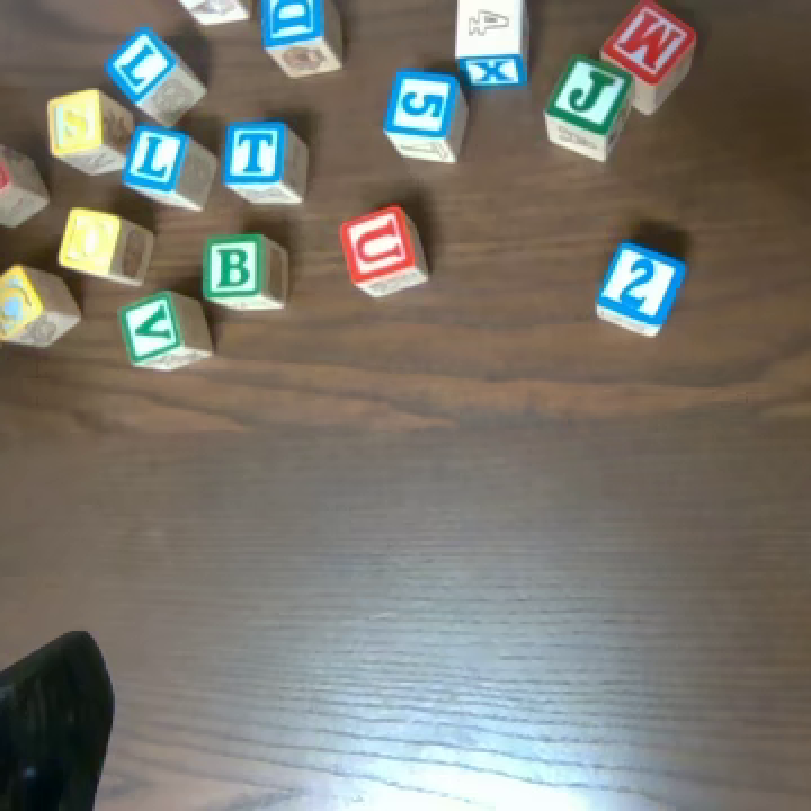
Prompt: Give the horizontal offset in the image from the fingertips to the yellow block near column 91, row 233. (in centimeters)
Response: Should be 18.2 centimeters left.

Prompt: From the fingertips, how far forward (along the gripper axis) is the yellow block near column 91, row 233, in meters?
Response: It's 0.292 meters.

